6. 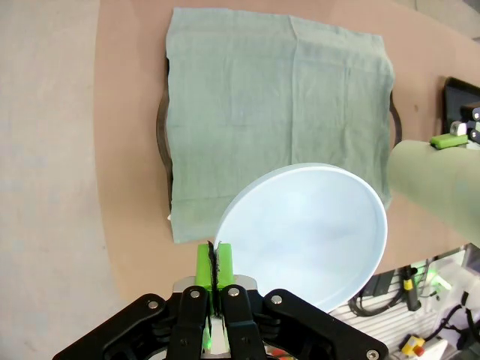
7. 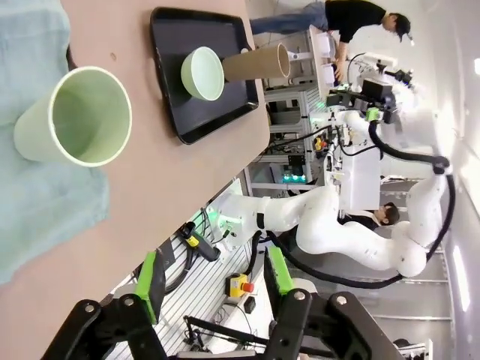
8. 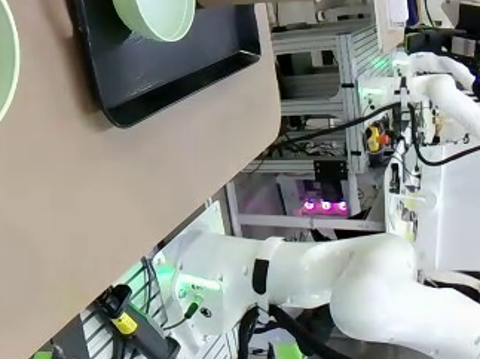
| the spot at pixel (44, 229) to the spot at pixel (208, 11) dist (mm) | 411 |
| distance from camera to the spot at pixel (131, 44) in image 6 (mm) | 373 |
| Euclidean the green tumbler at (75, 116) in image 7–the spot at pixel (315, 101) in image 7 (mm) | 2371 |
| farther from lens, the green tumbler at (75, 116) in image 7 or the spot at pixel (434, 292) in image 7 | spot at pixel (434, 292) in image 7 |
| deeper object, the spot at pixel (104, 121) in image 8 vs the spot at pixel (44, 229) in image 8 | spot at pixel (104, 121) in image 8 |
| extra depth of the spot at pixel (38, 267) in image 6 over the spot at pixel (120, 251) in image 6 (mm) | 654 |
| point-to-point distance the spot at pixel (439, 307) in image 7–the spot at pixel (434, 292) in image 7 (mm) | 287 |
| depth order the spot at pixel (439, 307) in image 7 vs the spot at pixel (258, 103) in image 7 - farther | spot at pixel (439, 307) in image 7 |
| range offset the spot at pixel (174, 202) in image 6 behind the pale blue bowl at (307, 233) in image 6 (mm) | 219 |
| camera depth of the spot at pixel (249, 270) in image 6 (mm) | 189 |
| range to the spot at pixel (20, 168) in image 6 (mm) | 940 |
